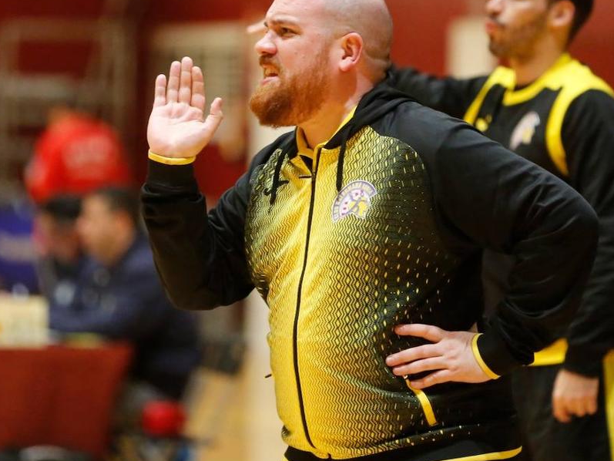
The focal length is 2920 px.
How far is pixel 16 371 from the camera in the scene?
1232cm

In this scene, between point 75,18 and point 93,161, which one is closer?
point 93,161

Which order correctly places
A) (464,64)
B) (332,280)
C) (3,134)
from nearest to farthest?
(332,280)
(464,64)
(3,134)

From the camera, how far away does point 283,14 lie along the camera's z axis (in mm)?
6061

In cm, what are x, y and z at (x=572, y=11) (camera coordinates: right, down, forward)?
(76, -63, 836)

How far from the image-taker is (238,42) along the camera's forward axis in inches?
1070

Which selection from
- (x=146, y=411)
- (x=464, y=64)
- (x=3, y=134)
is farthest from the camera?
(x=3, y=134)

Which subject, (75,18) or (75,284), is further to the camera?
(75,18)

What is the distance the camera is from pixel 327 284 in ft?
19.5

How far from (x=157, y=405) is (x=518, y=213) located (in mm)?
7074

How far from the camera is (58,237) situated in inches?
742

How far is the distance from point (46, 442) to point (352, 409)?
676 centimetres

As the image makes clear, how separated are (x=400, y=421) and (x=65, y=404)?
6.76 m

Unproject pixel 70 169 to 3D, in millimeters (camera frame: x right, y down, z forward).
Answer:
(-1976, -505, 24419)

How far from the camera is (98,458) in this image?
1260 centimetres

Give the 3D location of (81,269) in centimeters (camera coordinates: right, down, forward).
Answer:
(-127, 22, 1649)

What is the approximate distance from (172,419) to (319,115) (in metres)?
6.61

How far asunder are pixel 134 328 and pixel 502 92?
5.02 meters

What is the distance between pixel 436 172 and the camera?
19.3 feet

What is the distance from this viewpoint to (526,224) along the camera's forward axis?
582 cm

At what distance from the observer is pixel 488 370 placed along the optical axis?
19.2ft

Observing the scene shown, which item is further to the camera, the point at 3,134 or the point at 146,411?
the point at 3,134

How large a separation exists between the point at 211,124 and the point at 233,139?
66.4 ft
